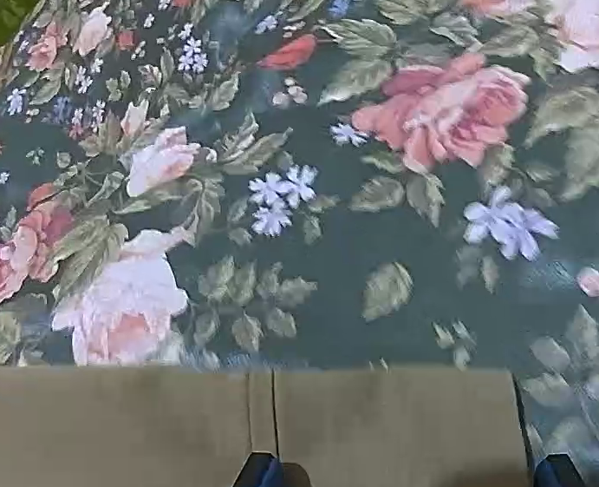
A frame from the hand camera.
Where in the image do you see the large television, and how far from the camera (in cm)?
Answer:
Can't see any large television
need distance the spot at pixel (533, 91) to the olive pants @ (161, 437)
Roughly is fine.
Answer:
16 centimeters
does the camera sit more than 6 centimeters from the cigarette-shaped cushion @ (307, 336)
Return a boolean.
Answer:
Not visible
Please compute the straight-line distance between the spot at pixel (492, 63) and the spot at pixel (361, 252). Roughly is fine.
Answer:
9 centimeters
